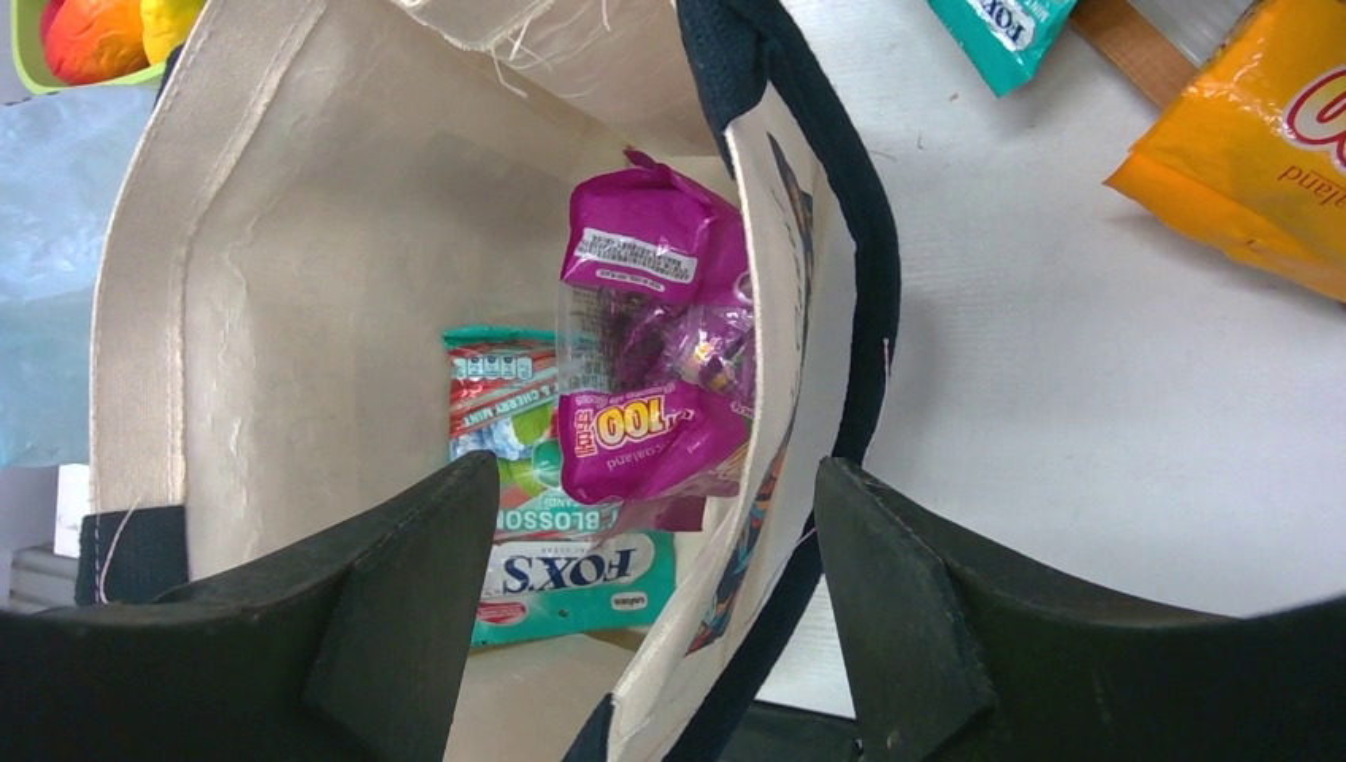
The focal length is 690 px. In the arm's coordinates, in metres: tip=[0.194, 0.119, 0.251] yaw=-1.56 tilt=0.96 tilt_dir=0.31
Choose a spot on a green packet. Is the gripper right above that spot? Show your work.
Green packet: pixel (548, 532)
Going straight down, the gripper lands at: (836, 426)
Offset right in the picture ≈ -0.142 m
Offset up in the picture ≈ -0.057 m
Picture right, in the arm's axes = (cos(yaw), sin(yaw)) = (cos(-1.56), sin(-1.56)) = (0.011, -1.000)
Picture up, in the arm's axes = (-sin(yaw), cos(yaw)) = (1.000, 0.011)
Move = offset right · picture right + offset up · picture up = -0.142 · (0.011, -1.000) + (-0.057) · (1.000, 0.011) = (-0.059, 0.141) m
New position = tip + move = (0.194, 0.119) + (-0.059, 0.141) = (0.135, 0.260) m
Distance to move = √((-0.059)² + 0.141²) = 0.153 m
Lined up (within 0.02 m)? 0.153 ≥ 0.02, so no
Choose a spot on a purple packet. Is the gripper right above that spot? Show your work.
Purple packet: pixel (651, 365)
Going straight down, the gripper lands at: (836, 426)
Offset right in the picture ≈ -0.070 m
Offset up in the picture ≈ 0.030 m
Picture right, in the arm's axes = (cos(yaw), sin(yaw)) = (cos(-1.56), sin(-1.56)) = (0.011, -1.000)
Picture up, in the arm's axes = (-sin(yaw), cos(yaw)) = (1.000, 0.011)
Move = offset right · picture right + offset up · picture up = -0.070 · (0.011, -1.000) + 0.030 · (1.000, 0.011) = (0.029, 0.070) m
New position = tip + move = (0.194, 0.119) + (0.029, 0.070) = (0.223, 0.189) m
Distance to move = √(0.029² + 0.070²) = 0.076 m
Lined up (within 0.02 m)? 0.076 ≥ 0.02, so no
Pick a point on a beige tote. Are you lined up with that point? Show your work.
Beige tote: pixel (238, 318)
Going straight down, the gripper lands at: (836, 426)
Offset right in the picture ≈ -0.203 m
Offset up in the picture ≈ 0.046 m
Picture right, in the arm's axes = (cos(yaw), sin(yaw)) = (cos(-1.56), sin(-1.56)) = (0.011, -1.000)
Picture up, in the arm's axes = (-sin(yaw), cos(yaw)) = (1.000, 0.011)
Move = offset right · picture right + offset up · picture up = -0.203 · (0.011, -1.000) + 0.046 · (1.000, 0.011) = (0.044, 0.204) m
New position = tip + move = (0.194, 0.119) + (0.044, 0.204) = (0.238, 0.323) m
Distance to move = √(0.044² + 0.204²) = 0.209 m
Lined up (within 0.02 m)? 0.209 ≥ 0.02, so no
